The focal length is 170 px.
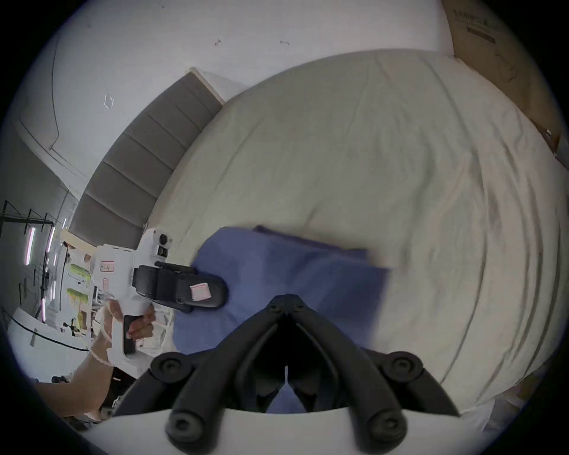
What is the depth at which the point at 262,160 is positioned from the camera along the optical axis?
316 mm

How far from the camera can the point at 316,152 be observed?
25.5 cm

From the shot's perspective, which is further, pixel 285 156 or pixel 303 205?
pixel 285 156

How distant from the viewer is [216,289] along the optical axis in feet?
0.57

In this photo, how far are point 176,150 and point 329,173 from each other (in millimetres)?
844

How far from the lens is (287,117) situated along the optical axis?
35.5 cm

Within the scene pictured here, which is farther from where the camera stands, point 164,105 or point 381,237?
point 164,105

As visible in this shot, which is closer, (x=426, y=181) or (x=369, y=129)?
(x=426, y=181)

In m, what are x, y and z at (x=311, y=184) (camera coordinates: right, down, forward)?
(0.038, -0.061, 0.232)

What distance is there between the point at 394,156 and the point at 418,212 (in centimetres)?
8.9

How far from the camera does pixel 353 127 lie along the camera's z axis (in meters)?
0.24

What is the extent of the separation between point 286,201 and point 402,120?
0.812 ft

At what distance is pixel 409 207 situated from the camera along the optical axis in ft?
0.51

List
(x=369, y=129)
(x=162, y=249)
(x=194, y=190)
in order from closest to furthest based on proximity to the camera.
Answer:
(x=162, y=249), (x=369, y=129), (x=194, y=190)

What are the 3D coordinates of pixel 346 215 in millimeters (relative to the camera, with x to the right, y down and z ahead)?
(73, -14, 188)

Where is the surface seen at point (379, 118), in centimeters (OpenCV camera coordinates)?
(16.7, -19.1, 22.3)

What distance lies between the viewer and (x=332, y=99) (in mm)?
310

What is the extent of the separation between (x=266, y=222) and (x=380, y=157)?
189 mm

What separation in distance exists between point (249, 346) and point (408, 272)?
0.508ft

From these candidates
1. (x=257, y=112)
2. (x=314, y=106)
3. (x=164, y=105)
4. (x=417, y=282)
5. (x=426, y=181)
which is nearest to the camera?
(x=417, y=282)

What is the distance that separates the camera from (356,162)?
21.1 centimetres

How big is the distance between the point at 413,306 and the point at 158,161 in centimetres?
97.1

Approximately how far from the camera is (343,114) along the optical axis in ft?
0.88
